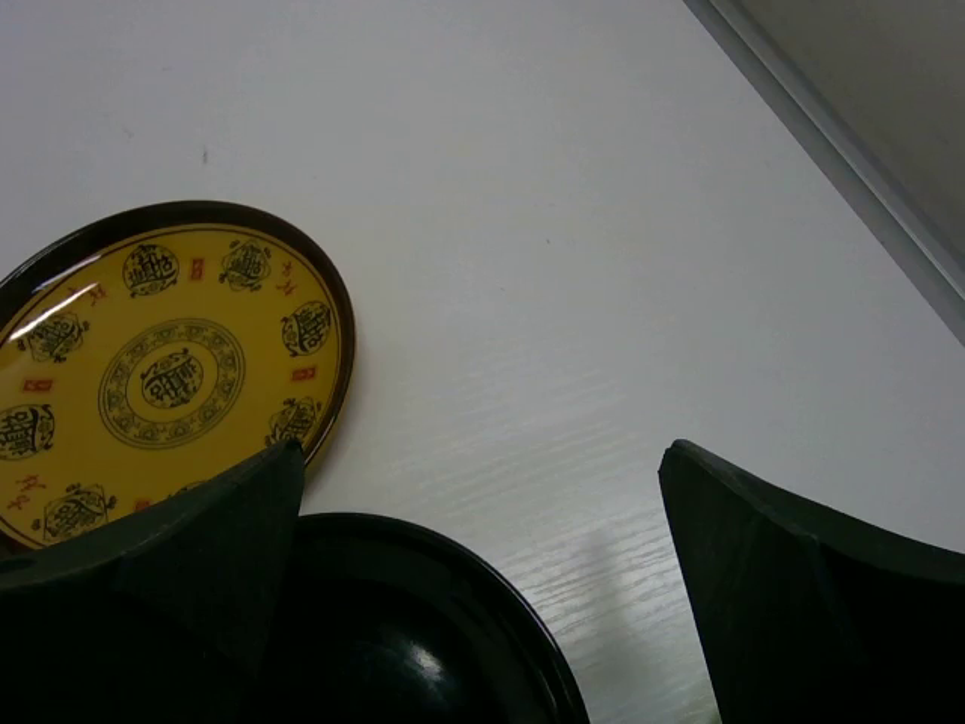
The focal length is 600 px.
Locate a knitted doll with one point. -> I can't find the knitted doll in this picture.
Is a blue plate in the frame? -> No
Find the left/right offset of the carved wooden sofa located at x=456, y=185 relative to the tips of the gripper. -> I don't see a carved wooden sofa.
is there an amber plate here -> Yes
